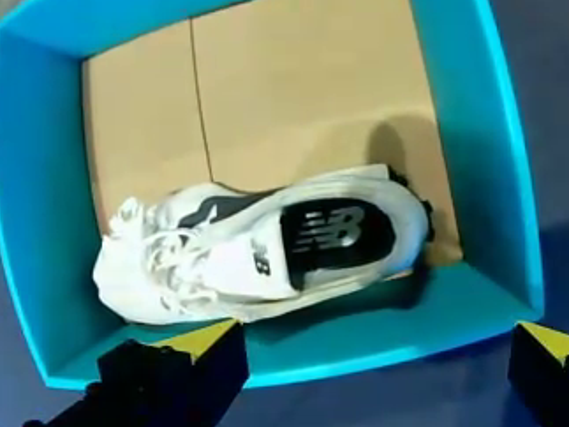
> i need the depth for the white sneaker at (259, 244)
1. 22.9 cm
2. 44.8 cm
1. 22.9 cm
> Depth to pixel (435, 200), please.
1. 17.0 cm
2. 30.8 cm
2. 30.8 cm
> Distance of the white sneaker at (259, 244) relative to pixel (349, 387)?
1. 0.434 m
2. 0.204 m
2. 0.204 m
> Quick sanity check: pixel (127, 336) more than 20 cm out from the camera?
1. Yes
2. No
1. Yes
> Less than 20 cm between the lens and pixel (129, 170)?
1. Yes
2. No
2. No
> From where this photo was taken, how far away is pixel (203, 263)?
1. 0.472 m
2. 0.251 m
2. 0.251 m
